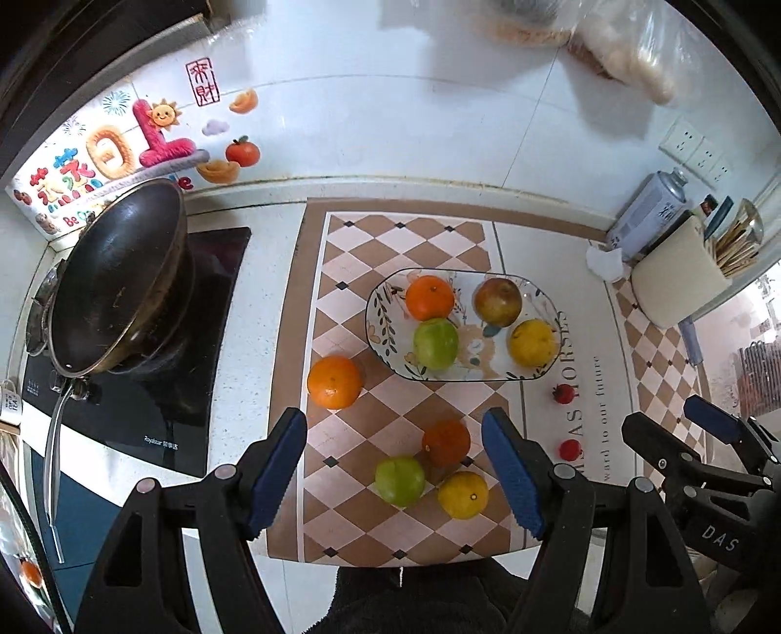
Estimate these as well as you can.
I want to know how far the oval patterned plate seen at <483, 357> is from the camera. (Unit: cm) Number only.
38
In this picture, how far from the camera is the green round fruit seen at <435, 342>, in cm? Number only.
33
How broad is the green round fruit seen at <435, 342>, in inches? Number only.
2
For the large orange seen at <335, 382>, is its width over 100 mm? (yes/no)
No.
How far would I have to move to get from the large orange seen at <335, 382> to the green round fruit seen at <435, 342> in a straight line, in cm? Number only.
12
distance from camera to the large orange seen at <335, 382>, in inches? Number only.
13
